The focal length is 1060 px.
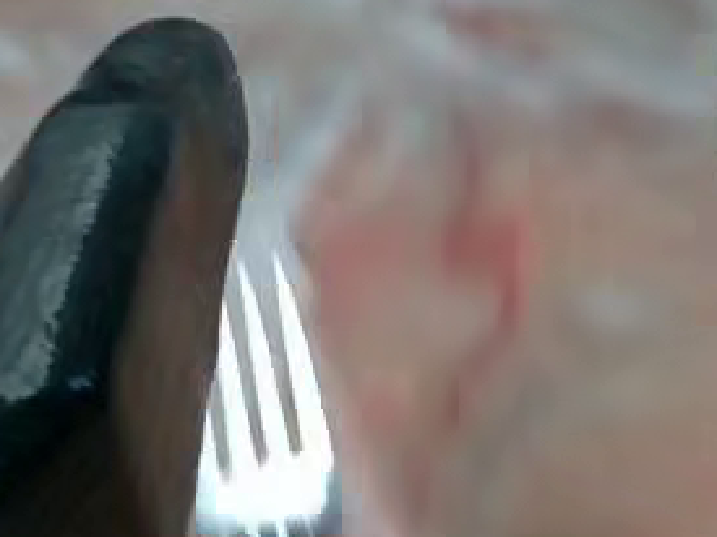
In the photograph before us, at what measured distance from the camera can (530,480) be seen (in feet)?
0.557

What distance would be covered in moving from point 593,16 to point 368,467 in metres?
0.169

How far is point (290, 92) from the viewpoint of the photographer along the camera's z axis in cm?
26.2

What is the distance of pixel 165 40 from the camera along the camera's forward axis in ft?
0.282

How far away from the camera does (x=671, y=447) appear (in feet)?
0.570

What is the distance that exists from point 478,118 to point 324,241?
0.192 feet

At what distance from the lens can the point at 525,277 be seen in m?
0.206

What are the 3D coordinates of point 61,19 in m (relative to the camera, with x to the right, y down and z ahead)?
(-0.087, -0.072, 0.296)

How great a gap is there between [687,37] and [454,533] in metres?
0.172

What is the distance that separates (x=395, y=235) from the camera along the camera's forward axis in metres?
0.217

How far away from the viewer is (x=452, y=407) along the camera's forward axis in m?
0.181

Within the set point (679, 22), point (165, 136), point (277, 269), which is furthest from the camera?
point (679, 22)

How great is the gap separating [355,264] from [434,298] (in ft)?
0.060

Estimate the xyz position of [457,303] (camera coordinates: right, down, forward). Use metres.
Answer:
(0.019, 0.006, 0.201)

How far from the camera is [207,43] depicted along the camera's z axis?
8.9 centimetres

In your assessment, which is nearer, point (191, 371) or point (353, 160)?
point (191, 371)

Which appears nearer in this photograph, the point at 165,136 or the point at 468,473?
the point at 165,136

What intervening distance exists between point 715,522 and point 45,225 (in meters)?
0.131

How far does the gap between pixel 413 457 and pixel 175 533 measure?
0.343 feet

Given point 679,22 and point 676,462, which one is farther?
point 679,22

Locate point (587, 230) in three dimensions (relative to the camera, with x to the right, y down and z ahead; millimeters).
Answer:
(47, -8, 217)

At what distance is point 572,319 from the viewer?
7.74 inches

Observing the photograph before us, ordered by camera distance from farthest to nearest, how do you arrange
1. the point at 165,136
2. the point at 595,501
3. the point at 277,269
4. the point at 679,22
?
1. the point at 679,22
2. the point at 277,269
3. the point at 595,501
4. the point at 165,136
